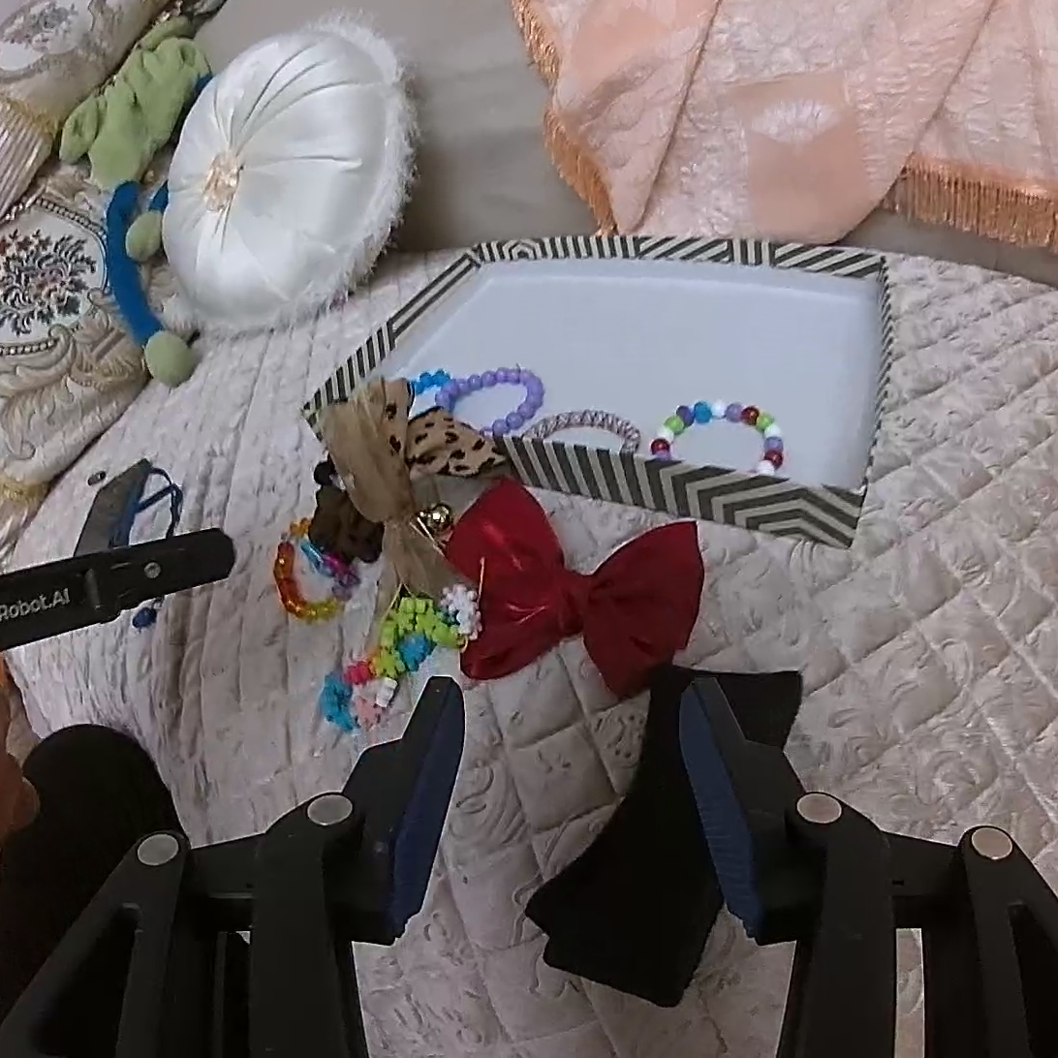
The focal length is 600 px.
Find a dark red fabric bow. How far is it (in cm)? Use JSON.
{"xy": [635, 609], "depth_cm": 22.3}
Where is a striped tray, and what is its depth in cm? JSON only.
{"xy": [824, 513], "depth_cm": 22.6}
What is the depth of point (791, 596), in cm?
23.1
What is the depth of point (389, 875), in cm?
6.8
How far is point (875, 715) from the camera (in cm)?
18.9
